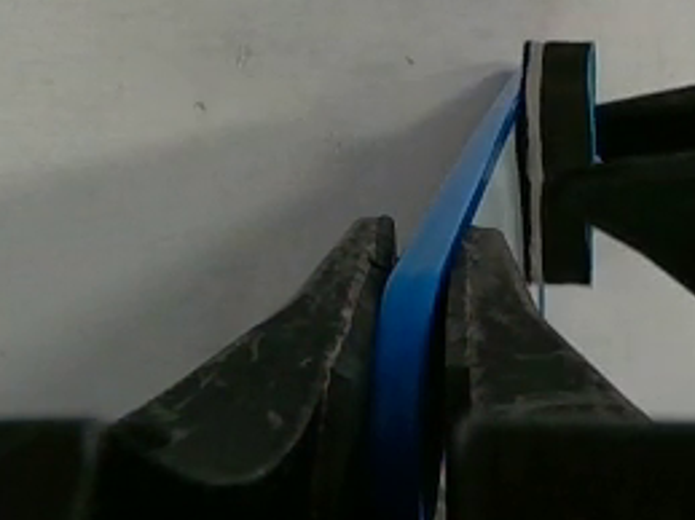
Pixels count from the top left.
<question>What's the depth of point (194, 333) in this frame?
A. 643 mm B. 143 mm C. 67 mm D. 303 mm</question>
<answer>D. 303 mm</answer>
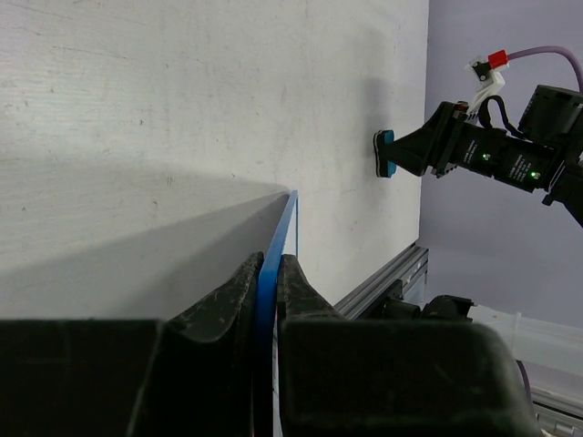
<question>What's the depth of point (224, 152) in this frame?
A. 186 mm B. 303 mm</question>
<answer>B. 303 mm</answer>
